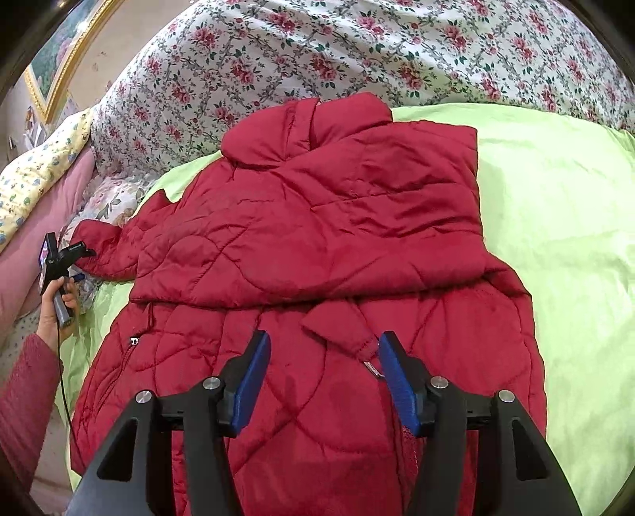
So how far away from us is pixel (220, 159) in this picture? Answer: 36.7 cm
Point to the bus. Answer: I can't spot any bus.
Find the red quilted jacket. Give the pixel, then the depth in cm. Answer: (318, 246), 20.1 cm
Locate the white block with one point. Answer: This photo doesn't show any white block.
